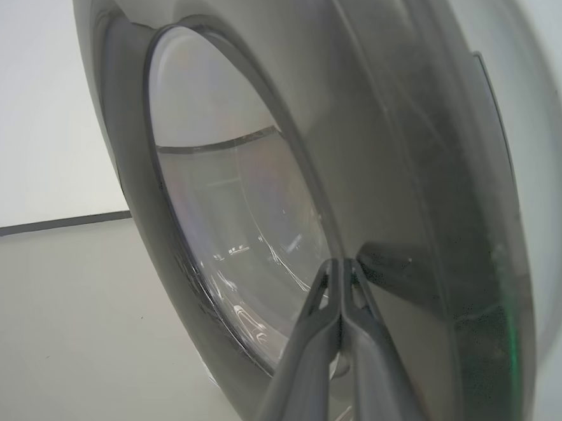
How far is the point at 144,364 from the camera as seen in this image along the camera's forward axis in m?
0.785

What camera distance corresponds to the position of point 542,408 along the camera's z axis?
150 millimetres

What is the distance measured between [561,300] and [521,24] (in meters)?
0.129

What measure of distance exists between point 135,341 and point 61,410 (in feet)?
0.645

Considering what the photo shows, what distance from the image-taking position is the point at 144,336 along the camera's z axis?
871 mm

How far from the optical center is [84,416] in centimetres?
68.0

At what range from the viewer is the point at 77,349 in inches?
34.41

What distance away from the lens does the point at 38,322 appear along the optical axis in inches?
38.81

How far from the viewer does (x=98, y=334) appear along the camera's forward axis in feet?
2.988

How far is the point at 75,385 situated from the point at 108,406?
0.128 metres

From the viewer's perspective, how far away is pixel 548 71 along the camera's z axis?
0.102 m

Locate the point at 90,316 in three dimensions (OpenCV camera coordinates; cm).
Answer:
(-55.5, 31.1, 99.1)

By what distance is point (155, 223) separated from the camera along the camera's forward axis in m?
0.382

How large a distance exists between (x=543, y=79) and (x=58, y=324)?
120.8 centimetres

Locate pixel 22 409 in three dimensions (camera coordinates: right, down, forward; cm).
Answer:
(-55.7, 43.2, 72.4)

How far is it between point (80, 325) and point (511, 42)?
114.5cm

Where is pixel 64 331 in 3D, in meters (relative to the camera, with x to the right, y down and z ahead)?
(-0.602, 0.340, 0.950)
